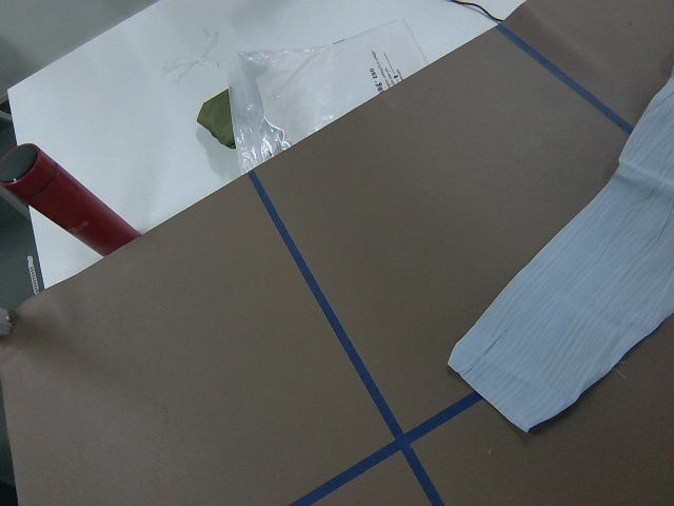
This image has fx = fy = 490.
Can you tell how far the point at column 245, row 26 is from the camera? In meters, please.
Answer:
0.991 meters or so.
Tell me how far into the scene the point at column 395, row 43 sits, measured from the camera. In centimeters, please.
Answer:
86.4 centimeters, roughly.
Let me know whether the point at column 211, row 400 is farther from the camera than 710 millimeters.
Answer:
nope
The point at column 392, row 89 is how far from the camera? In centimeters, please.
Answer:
Close to 67.5 centimeters.
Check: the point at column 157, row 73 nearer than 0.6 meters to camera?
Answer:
nope
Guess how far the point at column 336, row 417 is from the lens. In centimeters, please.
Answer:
Roughly 49.3 centimeters from the viewpoint.
